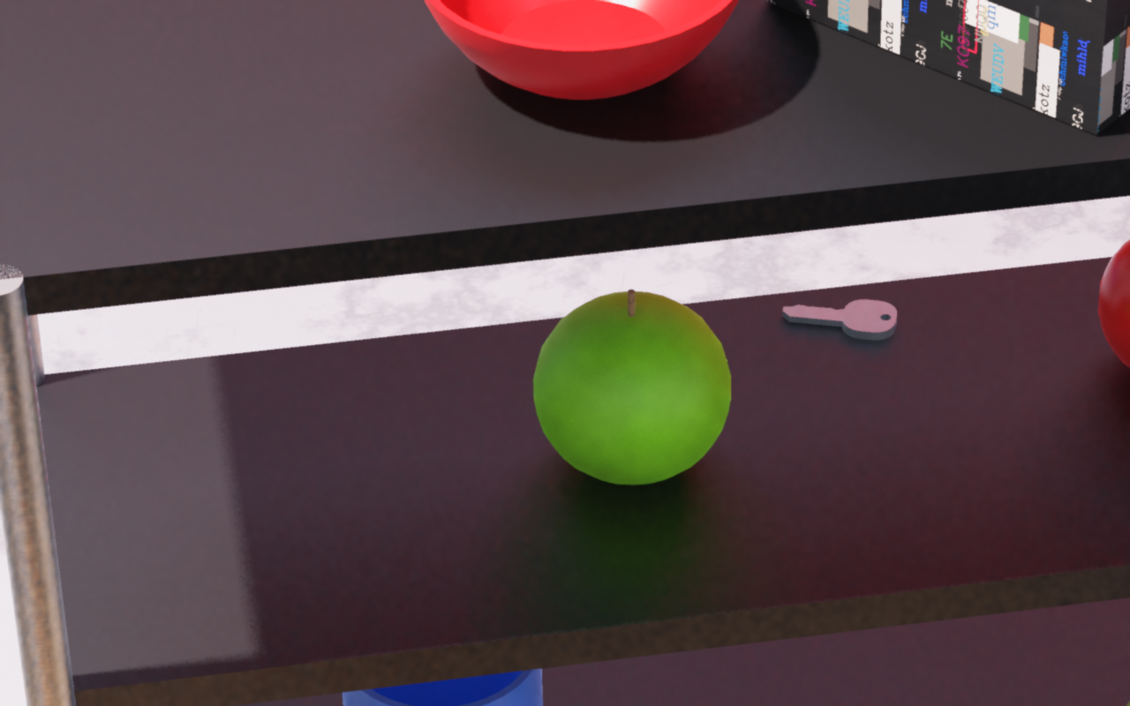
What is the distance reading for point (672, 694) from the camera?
1575mm

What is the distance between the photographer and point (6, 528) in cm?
127.8

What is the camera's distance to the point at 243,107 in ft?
4.262

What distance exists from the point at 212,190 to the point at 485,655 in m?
0.195

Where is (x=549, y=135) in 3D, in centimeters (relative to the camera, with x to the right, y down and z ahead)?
(-0.5, -7.0, 128.3)

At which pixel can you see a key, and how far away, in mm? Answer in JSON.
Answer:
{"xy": [850, 318], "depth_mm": 1480}

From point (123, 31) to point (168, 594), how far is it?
0.193 meters

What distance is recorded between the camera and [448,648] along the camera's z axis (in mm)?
1344

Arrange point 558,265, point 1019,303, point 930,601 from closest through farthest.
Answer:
point 930,601
point 1019,303
point 558,265

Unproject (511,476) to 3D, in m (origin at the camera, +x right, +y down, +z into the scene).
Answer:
(-0.019, 0.044, 1.415)

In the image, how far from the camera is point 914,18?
51.28 inches

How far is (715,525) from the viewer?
54.80 inches

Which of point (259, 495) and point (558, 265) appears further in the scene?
point (558, 265)

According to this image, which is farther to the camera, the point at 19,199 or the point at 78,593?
the point at 78,593

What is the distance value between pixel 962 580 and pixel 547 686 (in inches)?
10.36

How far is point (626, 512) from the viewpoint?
1.398 meters

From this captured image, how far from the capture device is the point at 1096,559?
1.374 metres

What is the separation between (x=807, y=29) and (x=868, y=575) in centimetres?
18.9
